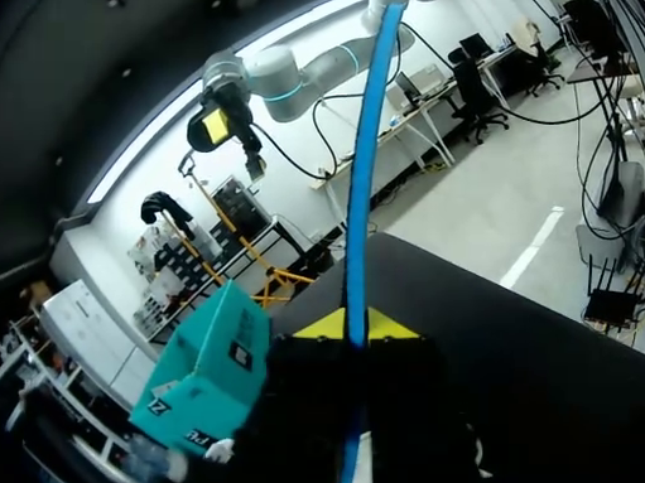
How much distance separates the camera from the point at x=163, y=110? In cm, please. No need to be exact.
226
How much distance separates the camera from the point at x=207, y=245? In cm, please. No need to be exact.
284
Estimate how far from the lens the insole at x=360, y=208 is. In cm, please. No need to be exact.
9
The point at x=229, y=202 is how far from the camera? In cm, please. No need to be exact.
268
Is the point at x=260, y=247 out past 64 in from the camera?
Yes.
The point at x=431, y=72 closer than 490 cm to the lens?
Yes.
